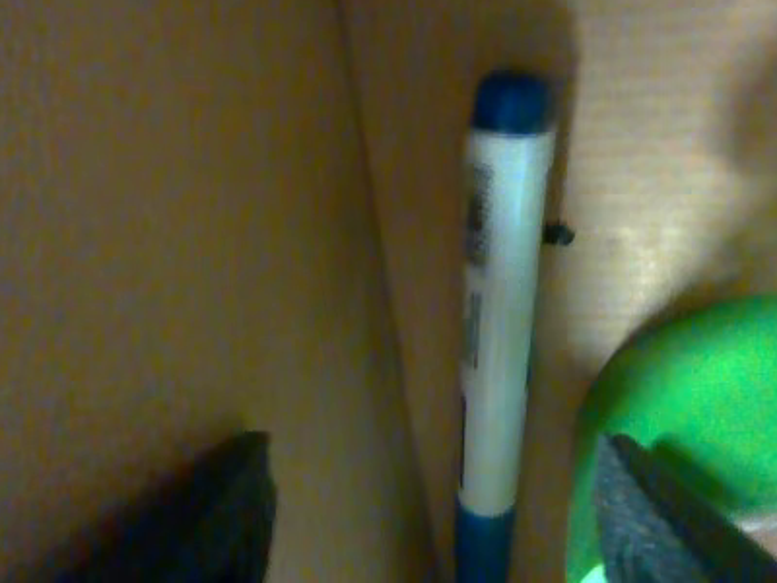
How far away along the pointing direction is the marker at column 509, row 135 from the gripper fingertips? 3.3 cm
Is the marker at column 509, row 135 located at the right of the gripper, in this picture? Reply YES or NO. YES
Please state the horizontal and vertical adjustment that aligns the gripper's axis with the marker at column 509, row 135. 1.2 cm right; 4.1 cm up
